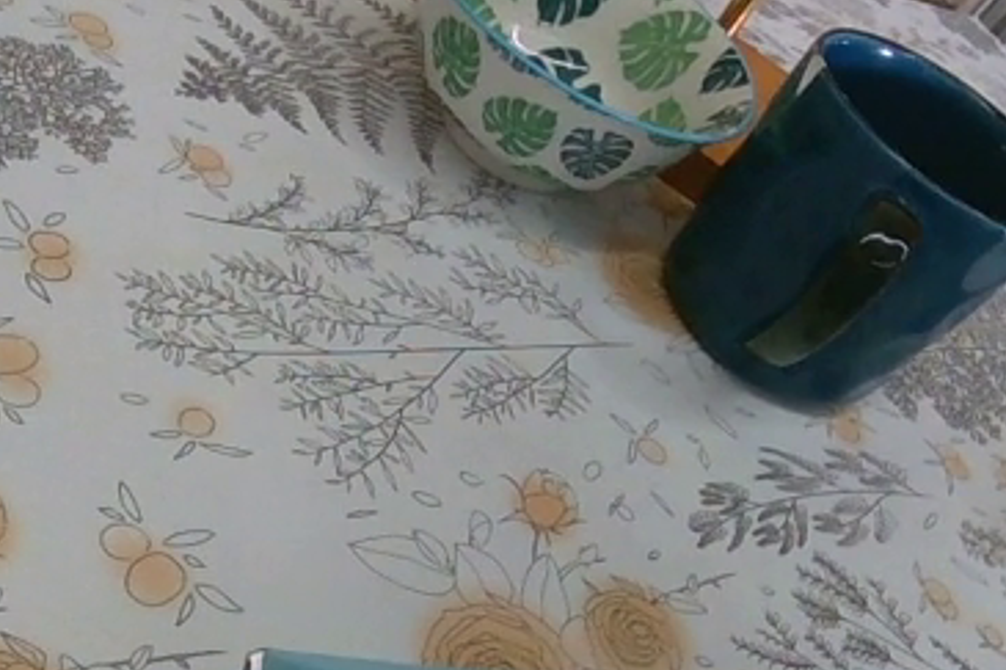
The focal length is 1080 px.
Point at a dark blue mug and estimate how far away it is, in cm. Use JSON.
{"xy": [883, 197], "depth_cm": 28.3}
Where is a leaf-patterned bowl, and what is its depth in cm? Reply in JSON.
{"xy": [627, 59], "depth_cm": 38.4}
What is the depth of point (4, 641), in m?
0.194
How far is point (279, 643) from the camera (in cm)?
21.7
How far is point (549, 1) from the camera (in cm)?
38.4
